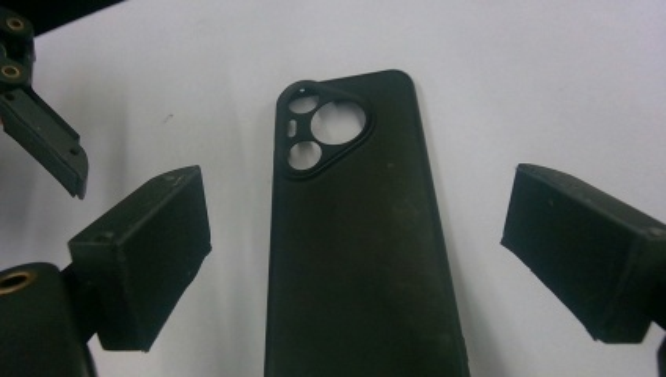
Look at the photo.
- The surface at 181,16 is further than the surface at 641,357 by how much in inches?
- 6.0 inches
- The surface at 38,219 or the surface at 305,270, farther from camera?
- The surface at 38,219
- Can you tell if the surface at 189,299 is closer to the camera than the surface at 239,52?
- Yes
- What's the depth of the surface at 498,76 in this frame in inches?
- 7.4 inches
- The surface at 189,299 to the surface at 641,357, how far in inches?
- 7.3 inches
